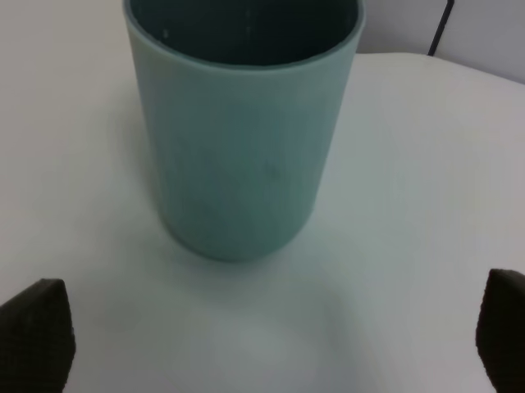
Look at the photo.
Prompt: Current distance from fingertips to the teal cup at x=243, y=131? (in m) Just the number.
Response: 0.056

